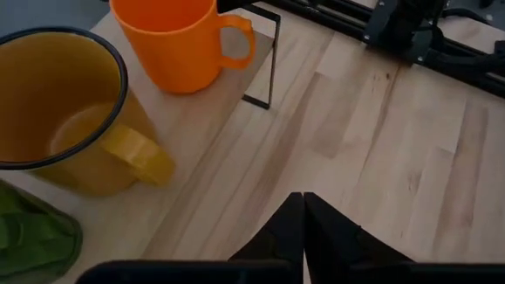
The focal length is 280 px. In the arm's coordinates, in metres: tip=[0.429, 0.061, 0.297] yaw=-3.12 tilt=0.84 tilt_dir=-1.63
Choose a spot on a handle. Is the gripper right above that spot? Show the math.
Handle: pixel (125, 142)
Spot straight below the gripper: (268, 281)
Offset right in the image ≈ -0.112 m
Offset up in the image ≈ 0.065 m
Image right, in the arm's axes = (cos(yaw), sin(yaw)) = (cos(-3.12), sin(-3.12)) = (-1.000, -0.022)
Image up, in the arm's axes = (-sin(yaw), cos(yaw)) = (0.022, -1.000)
Move = offset right × image right + offset up × image up = -0.112 × (-1.000, -0.022) + 0.065 × (0.022, -1.000) = (0.113, -0.063) m
Target = tip + move = (0.429, 0.061) + (0.113, -0.063) = (0.542, -0.002) m
Distance to move = √(0.113² + (-0.063)²) = 0.129 m
Lined up (within 0.02 m)? 0.129 ≥ 0.02, so no
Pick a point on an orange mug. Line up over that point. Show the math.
Orange mug: pixel (179, 65)
Spot straight below the gripper: (268, 281)
Offset right in the image ≈ -0.096 m
Offset up in the image ≈ 0.160 m
Image right, in the arm's axes = (cos(yaw), sin(yaw)) = (cos(-3.12), sin(-3.12)) = (-1.000, -0.022)
Image up, in the arm's axes = (-sin(yaw), cos(yaw)) = (0.022, -1.000)
Move = offset right × image right + offset up × image up = -0.096 × (-1.000, -0.022) + 0.160 × (0.022, -1.000) = (0.100, -0.158) m
Target = tip + move = (0.429, 0.061) + (0.100, -0.158) = (0.529, -0.097) m
Distance to move = √(0.100² + (-0.158)²) = 0.187 m
Lined up to begin with (within 0.02 m)? 0.187 ≥ 0.02, so no
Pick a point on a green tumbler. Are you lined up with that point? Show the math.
Green tumbler: pixel (39, 230)
Spot straight below the gripper: (268, 281)
Offset right in the image ≈ -0.165 m
Offset up in the image ≈ 0.012 m
Image right, in the arm's axes = (cos(yaw), sin(yaw)) = (cos(-3.12), sin(-3.12)) = (-1.000, -0.022)
Image up, in the arm's axes = (-sin(yaw), cos(yaw)) = (0.022, -1.000)
Move = offset right × image right + offset up × image up = -0.165 × (-1.000, -0.022) + 0.012 × (0.022, -1.000) = (0.165, -0.008) m
Target = tip + move = (0.429, 0.061) + (0.165, -0.008) = (0.594, 0.053) m
Distance to move = √(0.165² + (-0.008)²) = 0.165 m
Lined up (within 0.02 m)? 0.165 ≥ 0.02, so no
